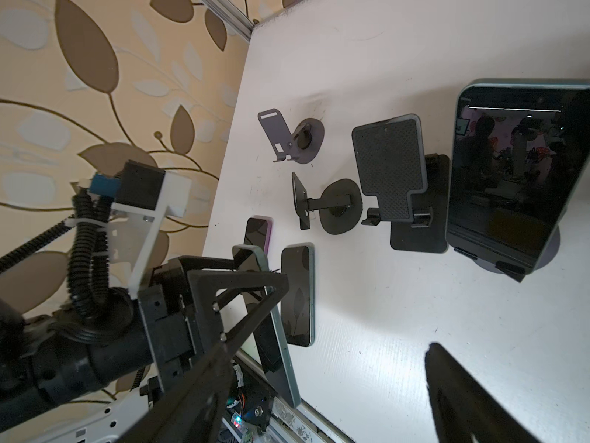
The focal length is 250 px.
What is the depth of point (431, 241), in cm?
29.9
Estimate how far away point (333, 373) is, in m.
0.356
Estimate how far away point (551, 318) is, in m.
0.231
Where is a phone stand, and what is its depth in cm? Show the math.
Location: (288, 142)
Edge pixels: (265, 132), (320, 146)
Size in the image = √((320 - 265)² + (146 - 132)²) = 57 px
Actual size ≈ 9.9 cm
Distance from the camera = focal length × actual size / size in the image = 250 × 9.9 / 57 = 43.4 cm
